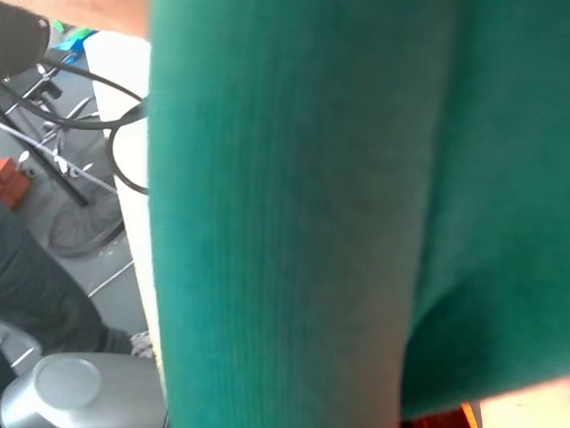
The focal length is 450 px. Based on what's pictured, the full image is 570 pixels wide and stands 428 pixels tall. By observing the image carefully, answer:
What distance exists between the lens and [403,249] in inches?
2.25

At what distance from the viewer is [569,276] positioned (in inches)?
2.46

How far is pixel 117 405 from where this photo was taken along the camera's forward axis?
0.376 meters

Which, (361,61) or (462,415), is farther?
(462,415)

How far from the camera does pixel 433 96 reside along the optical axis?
0.054 metres

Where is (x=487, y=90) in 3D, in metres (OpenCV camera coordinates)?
(0.025, -0.015, 0.056)

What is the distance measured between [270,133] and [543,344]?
0.051 m

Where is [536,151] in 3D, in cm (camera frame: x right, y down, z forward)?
(3.2, -0.8, 5.8)

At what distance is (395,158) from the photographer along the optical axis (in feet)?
0.173

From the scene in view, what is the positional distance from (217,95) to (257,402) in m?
0.037

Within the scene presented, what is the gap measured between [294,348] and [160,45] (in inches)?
1.49

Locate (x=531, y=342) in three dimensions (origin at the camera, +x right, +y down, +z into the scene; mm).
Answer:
(36, 19, 66)

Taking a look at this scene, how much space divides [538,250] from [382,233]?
24mm

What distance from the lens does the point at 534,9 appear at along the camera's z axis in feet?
0.173

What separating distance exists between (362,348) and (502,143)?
1.24 inches

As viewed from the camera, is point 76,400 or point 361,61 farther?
point 76,400

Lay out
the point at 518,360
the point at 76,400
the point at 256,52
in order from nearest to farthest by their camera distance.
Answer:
the point at 256,52, the point at 518,360, the point at 76,400

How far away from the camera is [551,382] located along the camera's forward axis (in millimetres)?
67

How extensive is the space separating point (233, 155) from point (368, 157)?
0.61 inches

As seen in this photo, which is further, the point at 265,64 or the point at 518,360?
the point at 518,360

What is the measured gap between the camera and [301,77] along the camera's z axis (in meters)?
0.047

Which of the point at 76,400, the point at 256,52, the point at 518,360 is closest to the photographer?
the point at 256,52

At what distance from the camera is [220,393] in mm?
55
